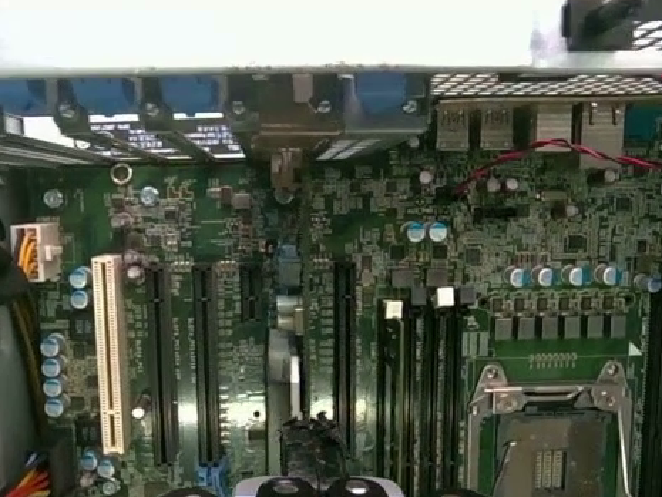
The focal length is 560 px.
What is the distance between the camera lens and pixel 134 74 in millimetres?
92

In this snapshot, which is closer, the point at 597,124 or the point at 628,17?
the point at 628,17

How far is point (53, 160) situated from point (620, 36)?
17.6 centimetres

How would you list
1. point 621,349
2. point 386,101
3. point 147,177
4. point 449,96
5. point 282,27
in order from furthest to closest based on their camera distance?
point 621,349
point 147,177
point 449,96
point 386,101
point 282,27

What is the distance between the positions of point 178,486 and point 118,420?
4.5 cm

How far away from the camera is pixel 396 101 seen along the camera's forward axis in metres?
0.129

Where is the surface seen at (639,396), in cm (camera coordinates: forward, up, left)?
(26.9, -6.9, -14.2)

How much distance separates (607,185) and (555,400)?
0.099 metres

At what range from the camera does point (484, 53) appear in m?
0.096

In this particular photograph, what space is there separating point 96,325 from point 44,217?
0.170 ft

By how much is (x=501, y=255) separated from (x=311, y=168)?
93 millimetres

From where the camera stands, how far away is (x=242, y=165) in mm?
240

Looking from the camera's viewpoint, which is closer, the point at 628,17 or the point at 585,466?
the point at 628,17

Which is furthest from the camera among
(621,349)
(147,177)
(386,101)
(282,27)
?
(621,349)

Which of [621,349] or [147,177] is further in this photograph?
[621,349]

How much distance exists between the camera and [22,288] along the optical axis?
19.3 cm

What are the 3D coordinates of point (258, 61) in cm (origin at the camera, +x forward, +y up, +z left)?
(9.3, 3.1, 1.2)

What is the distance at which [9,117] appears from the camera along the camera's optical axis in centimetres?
13.0

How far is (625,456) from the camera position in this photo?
0.268 m

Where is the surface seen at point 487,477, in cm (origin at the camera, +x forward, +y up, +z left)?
(26.2, -10.6, -7.2)

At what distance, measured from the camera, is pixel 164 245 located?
23.9 centimetres

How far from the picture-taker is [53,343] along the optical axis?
230 mm
